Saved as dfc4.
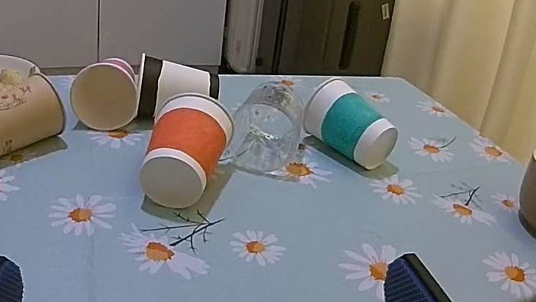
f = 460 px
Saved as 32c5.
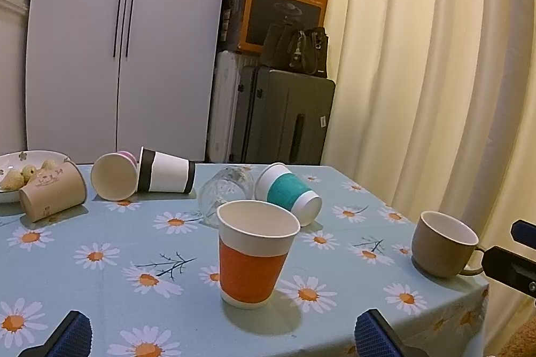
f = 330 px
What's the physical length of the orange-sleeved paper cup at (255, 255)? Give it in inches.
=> 4.0
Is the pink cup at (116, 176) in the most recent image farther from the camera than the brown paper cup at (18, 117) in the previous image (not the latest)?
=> Yep
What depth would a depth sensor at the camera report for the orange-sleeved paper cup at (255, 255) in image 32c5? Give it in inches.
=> 11.2
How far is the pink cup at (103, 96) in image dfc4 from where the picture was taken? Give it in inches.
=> 19.2
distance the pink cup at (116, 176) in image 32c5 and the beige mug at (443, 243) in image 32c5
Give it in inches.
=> 19.1
